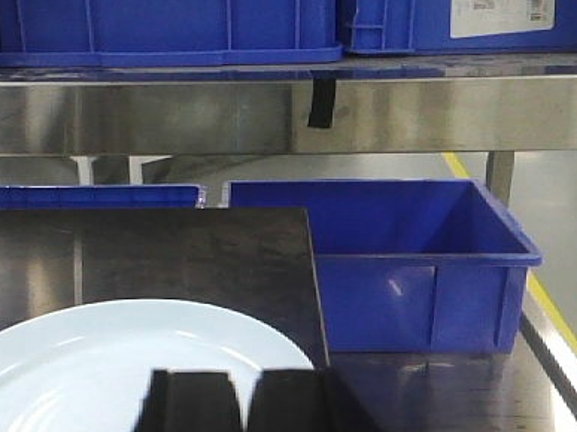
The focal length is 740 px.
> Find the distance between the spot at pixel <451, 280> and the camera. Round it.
118 cm
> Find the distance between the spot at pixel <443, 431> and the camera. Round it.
104 cm
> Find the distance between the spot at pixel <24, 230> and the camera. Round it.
56 cm
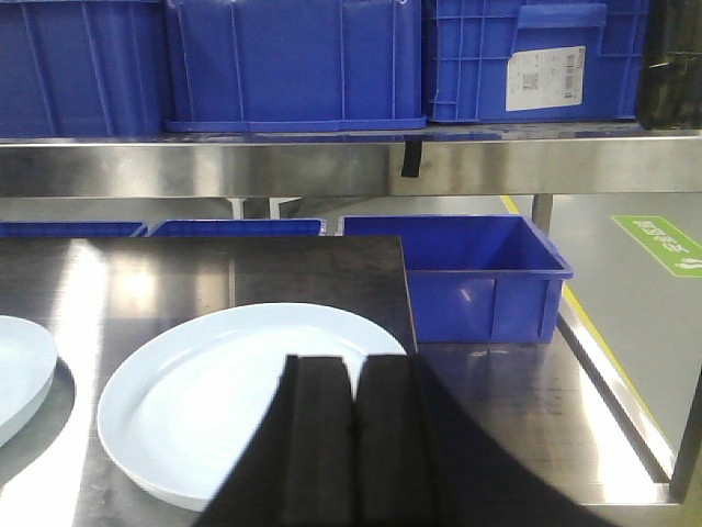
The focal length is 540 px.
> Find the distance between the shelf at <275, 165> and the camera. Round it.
58 cm
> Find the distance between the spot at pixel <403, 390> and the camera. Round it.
10 cm
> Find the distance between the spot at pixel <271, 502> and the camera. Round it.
8 cm
